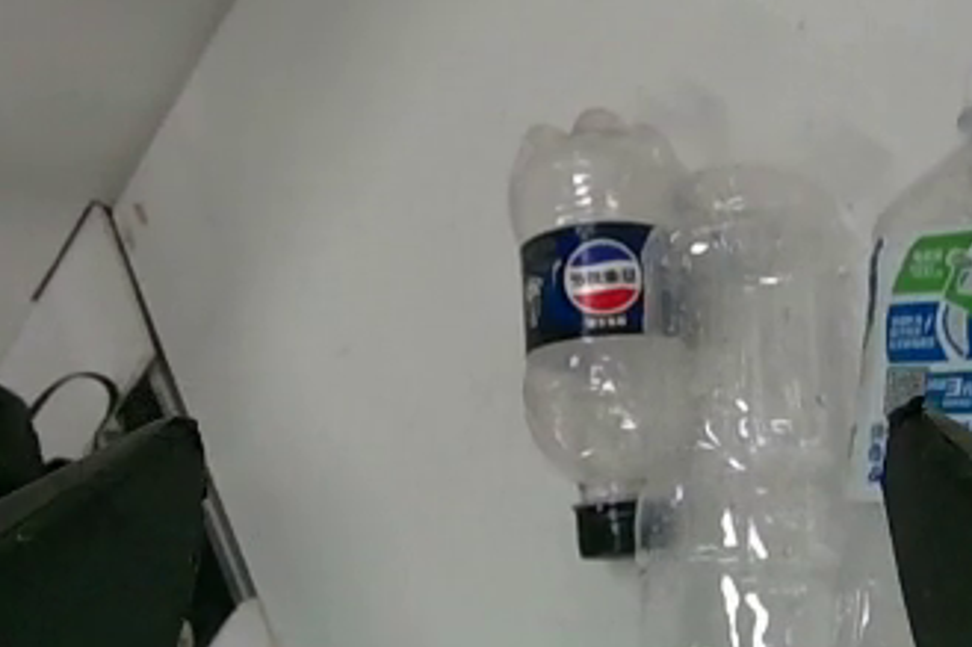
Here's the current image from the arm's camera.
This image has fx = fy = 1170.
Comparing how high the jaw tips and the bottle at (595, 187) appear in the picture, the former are lower.
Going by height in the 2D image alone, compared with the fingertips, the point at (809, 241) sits higher.
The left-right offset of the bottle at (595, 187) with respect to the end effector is 1.0 centimeters right.
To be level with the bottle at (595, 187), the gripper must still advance 20.9 centimeters.
